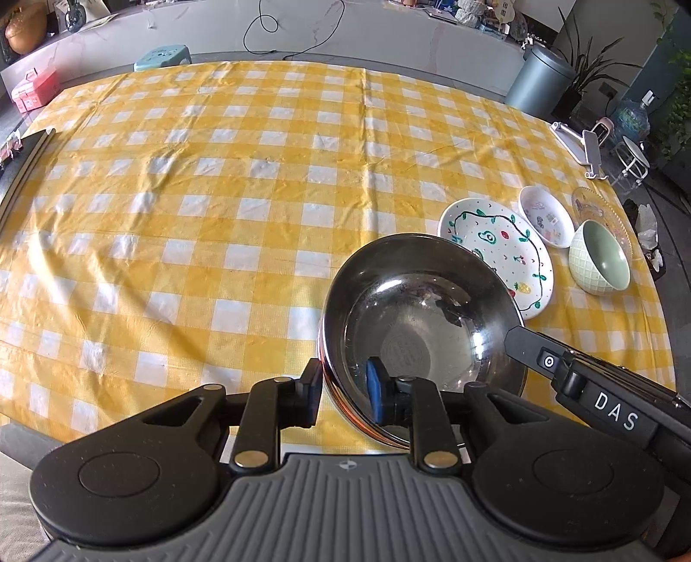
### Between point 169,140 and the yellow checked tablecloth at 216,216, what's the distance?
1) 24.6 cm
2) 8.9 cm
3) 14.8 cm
3) 14.8 cm

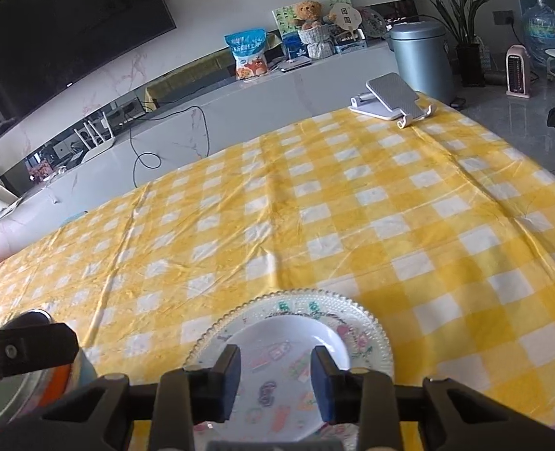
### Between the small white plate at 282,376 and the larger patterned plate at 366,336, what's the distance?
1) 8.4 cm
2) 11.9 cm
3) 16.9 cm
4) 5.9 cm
4) 5.9 cm

